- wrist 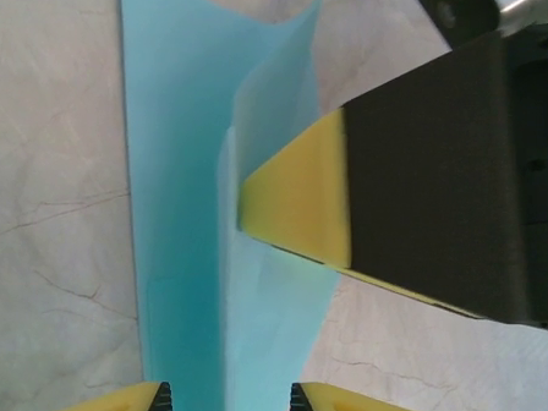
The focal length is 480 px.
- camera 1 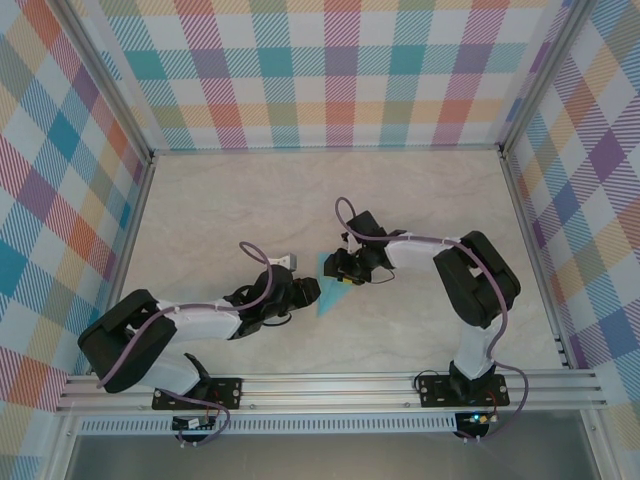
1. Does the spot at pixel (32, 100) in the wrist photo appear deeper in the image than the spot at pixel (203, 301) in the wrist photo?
no
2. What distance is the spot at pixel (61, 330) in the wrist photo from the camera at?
I'd estimate 4 in.
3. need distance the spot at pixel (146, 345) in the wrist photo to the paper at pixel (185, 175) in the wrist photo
They're about 2 in apart.
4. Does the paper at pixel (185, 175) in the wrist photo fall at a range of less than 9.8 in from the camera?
yes
